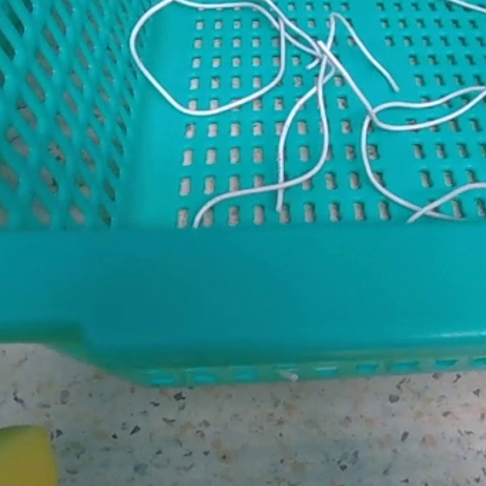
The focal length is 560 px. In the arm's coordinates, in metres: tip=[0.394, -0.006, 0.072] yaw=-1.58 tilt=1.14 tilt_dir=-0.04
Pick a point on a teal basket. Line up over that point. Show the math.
Teal basket: pixel (37, 185)
Where the gripper would land: (328, 461)
Offset right in the picture ≈ -0.075 m
Offset up in the picture ≈ 0.069 m
Picture right, in the arm's axes = (cos(yaw), sin(yaw)) = (cos(-1.58), sin(-1.58)) = (-0.009, -1.000)
Picture up, in the arm's axes = (-sin(yaw), cos(yaw)) = (1.000, -0.009)
Move = offset right * picture right + offset up * picture up = -0.075 * (-0.009, -1.000) + 0.069 * (1.000, -0.009) = (0.070, 0.074) m
Target = tip + move = (0.394, -0.006) + (0.070, 0.074) = (0.464, 0.068) m
Length of the move = sqrt(0.070^2 + 0.074^2) = 0.102 m
Lined up before moving (within 0.02 m)? 0.102 >= 0.02, so no
